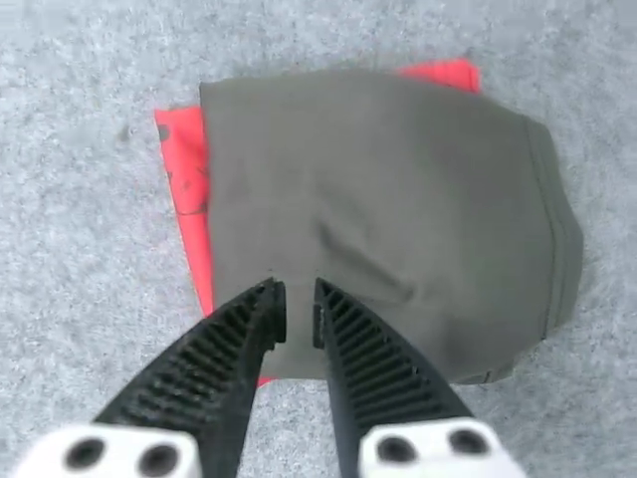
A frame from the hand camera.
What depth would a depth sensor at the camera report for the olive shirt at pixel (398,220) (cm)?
Estimated at 23.2 cm.
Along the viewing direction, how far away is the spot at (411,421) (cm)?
That's 8.4 cm.
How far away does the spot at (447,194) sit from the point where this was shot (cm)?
Roughly 23.1 cm.
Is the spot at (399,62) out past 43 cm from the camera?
No
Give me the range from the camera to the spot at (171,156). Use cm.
About 23.7 cm from the camera.
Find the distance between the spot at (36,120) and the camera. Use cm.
25.3 cm or so.
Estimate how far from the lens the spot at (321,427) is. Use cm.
It's 26.3 cm away.
